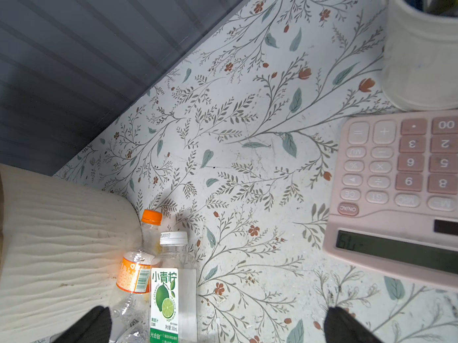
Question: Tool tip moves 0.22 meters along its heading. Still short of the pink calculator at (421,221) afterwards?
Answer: No.

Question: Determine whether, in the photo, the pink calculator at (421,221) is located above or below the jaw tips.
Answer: Above.

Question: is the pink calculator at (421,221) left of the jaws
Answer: No.

